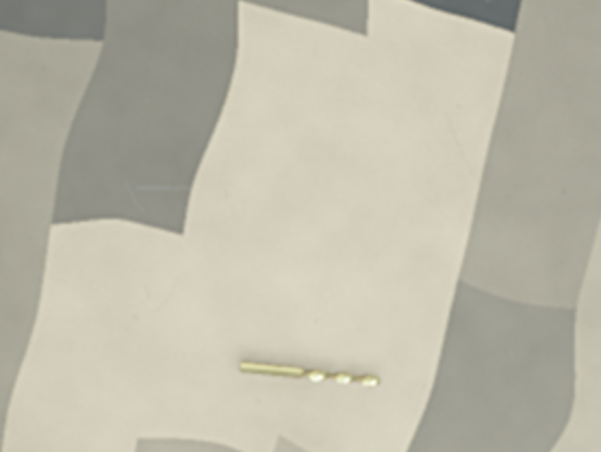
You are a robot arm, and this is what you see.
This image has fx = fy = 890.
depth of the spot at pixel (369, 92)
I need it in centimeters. 31.3 cm
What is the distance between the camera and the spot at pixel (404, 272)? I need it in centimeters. 32.1 cm
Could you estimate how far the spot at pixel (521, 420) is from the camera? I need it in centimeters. 32.7 cm
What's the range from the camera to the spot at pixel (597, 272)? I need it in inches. 12.6 in
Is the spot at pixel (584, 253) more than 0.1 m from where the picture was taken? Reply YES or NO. YES
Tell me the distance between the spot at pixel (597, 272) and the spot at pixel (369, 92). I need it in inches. 4.1 in
